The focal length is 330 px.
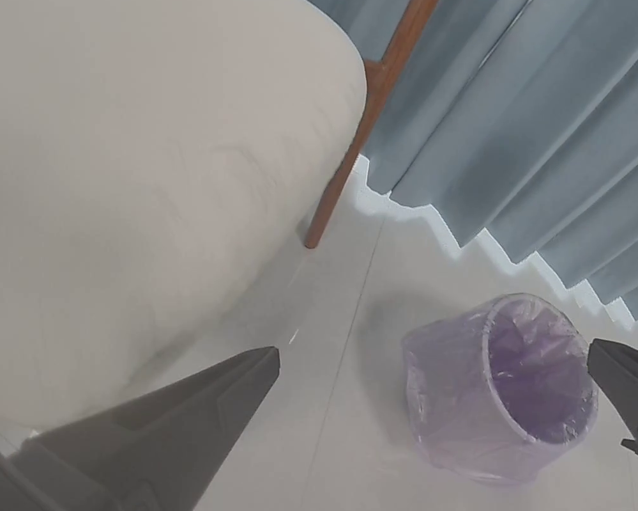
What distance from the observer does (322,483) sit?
18.16 inches

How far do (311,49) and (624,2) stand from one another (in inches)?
21.95

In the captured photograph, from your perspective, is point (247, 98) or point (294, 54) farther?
point (294, 54)

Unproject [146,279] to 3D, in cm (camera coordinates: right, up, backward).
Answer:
(-6.0, -1.0, -11.6)

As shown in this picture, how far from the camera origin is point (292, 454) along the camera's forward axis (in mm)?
476

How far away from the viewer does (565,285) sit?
77.7 cm

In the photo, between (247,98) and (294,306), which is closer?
(247,98)

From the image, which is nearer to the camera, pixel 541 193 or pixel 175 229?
pixel 175 229

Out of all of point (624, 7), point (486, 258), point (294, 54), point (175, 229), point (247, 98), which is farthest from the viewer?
point (486, 258)

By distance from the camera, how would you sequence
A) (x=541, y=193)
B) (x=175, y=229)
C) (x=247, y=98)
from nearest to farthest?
(x=175, y=229) → (x=247, y=98) → (x=541, y=193)

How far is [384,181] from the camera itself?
716 millimetres

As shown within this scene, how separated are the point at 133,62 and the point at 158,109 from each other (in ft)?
0.136

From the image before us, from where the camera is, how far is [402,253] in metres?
0.725

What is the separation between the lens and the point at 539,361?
1.477 ft

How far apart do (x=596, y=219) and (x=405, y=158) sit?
535 mm

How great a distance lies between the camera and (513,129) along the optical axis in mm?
549

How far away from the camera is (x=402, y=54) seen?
315 millimetres

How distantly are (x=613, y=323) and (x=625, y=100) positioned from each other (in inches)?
30.06

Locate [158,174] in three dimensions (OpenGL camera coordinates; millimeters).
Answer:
(-67, 30, -133)

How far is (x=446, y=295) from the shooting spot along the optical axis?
70.2 cm

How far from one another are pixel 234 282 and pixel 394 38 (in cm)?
31.9

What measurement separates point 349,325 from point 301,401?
15.9cm

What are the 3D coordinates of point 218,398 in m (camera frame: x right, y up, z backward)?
(-0.025, -0.035, -0.082)
